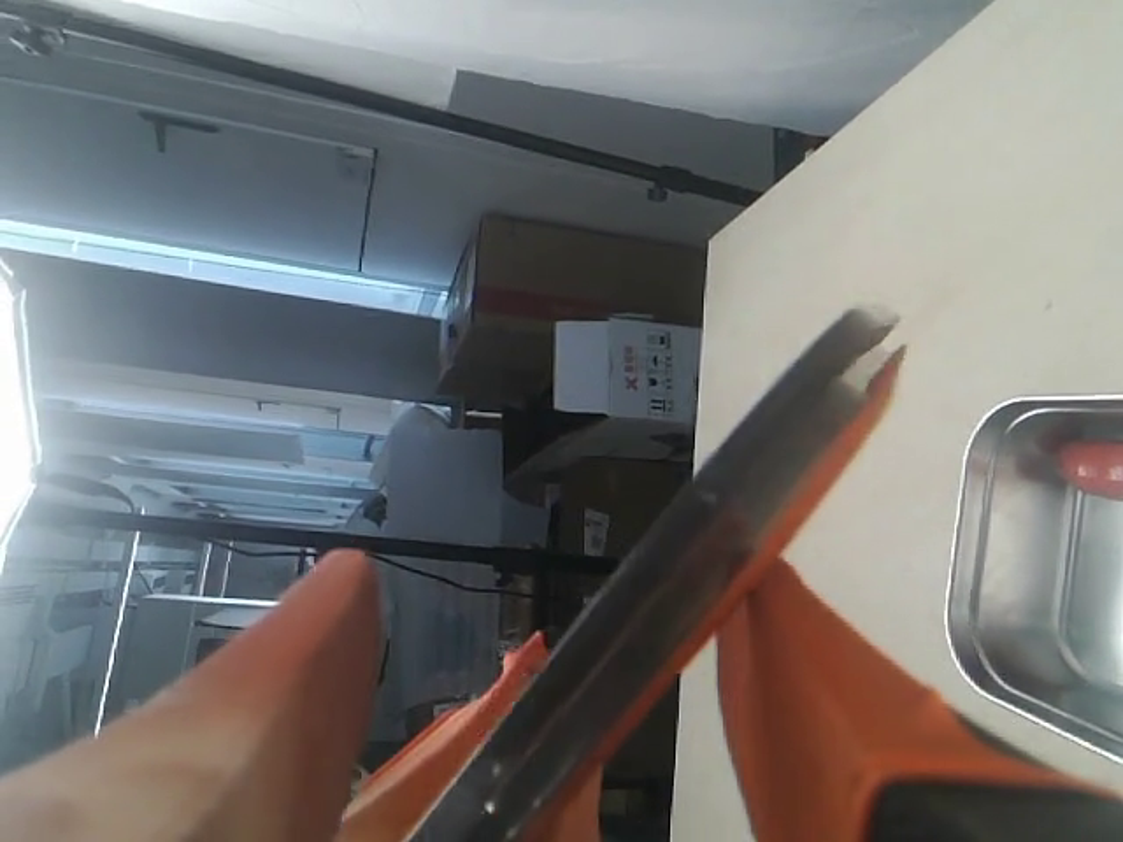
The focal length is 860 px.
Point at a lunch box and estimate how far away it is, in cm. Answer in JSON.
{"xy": [983, 599], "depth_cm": 45.7}
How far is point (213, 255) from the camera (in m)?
2.466
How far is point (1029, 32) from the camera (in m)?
0.562
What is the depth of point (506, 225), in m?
2.036
